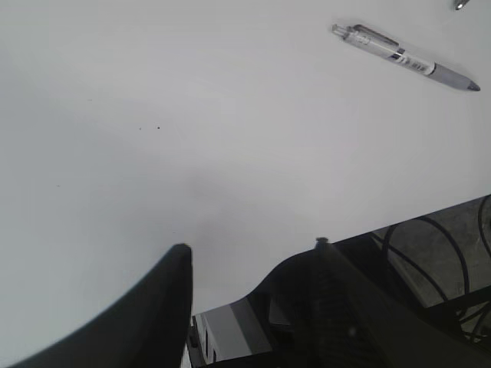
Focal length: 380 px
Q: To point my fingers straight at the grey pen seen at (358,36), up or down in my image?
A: up
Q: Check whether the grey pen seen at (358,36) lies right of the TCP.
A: Yes
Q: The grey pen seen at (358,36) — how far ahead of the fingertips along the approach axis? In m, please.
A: 0.212
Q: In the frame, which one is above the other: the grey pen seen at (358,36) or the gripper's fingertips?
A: The grey pen seen at (358,36)
